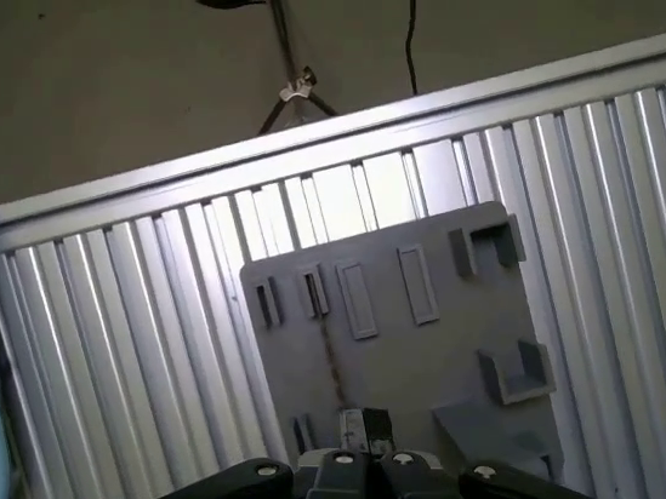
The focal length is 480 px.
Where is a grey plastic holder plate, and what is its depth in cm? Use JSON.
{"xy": [422, 305], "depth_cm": 35.5}
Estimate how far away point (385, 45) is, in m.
1.115
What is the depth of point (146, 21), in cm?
110.4
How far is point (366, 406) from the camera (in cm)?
36.5
